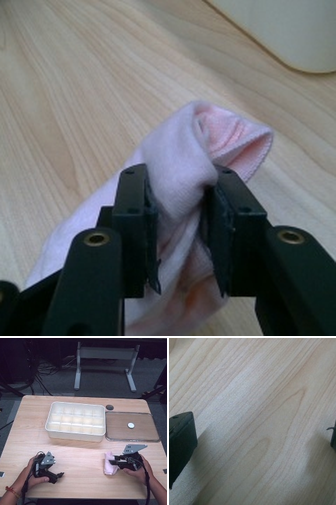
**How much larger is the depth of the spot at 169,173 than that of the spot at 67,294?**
3.7 centimetres

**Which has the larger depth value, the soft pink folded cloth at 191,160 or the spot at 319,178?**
the spot at 319,178

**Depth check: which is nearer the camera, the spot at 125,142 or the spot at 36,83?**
the spot at 125,142

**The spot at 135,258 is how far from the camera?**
7.2 centimetres

